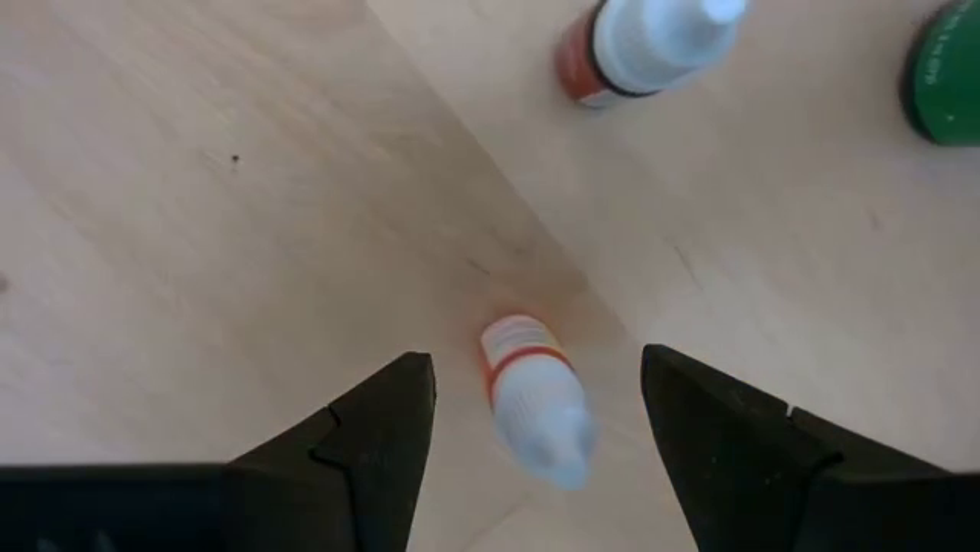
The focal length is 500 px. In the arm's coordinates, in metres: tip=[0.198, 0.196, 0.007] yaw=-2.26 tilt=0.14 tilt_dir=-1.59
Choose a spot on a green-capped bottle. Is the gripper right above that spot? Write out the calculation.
Green-capped bottle: at (940, 78)
Spot straight below the gripper: (534, 353)
Gap right in the picture ~ 0.094 m
Gap up in the picture ~ 0.061 m
Picture right, in the arm's axes = (cos(yaw), sin(yaw)) = (cos(-2.26), sin(-2.26)) = (-0.636, -0.772)
Picture up, in the arm's axes = (-sin(yaw), cos(yaw)) = (0.772, -0.636)
Move = gap right * picture right + gap up * picture up = 0.094 * (-0.636, -0.772) + 0.061 * (0.772, -0.636) = (-0.013, -0.111) m
New position = tip + move = (0.198, 0.196) + (-0.013, -0.111) = (0.185, 0.085) m
Distance to move = sqrt((-0.013)**2 + (-0.111)**2) = 0.112 m
Lined up (within 0.02 m)? 0.112 >= 0.02, so no
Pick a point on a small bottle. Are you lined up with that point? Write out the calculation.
Small bottle: at (668, 36)
Spot straight below the gripper: (534, 353)
Gap right in the picture ~ 0.014 m
Gap up in the picture ~ 0.062 m
Picture right, in the arm's axes = (cos(yaw), sin(yaw)) = (cos(-2.26), sin(-2.26)) = (-0.636, -0.772)
Picture up, in the arm's axes = (-sin(yaw), cos(yaw)) = (0.772, -0.636)
Move = gap right * picture right + gap up * picture up = 0.014 * (-0.636, -0.772) + 0.062 * (0.772, -0.636) = (0.039, -0.050) m
New position = tip + move = (0.198, 0.196) + (0.039, -0.050) = (0.237, 0.146) m
Distance to move = sqrt(0.039**2 + (-0.050)**2) = 0.063 m
Lined up (within 0.02 m)? 0.063 >= 0.02, so no
